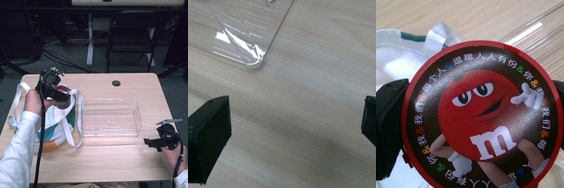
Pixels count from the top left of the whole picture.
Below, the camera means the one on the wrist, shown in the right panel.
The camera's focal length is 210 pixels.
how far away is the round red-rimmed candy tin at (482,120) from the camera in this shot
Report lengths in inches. 3.0 inches
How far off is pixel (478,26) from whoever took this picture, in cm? 34.8 centimetres
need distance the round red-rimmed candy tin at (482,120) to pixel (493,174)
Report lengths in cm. 1.9 centimetres
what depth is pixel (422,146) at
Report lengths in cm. 7.5 centimetres
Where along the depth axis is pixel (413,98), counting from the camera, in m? 0.077 metres
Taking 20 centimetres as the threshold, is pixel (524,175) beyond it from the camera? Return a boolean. false
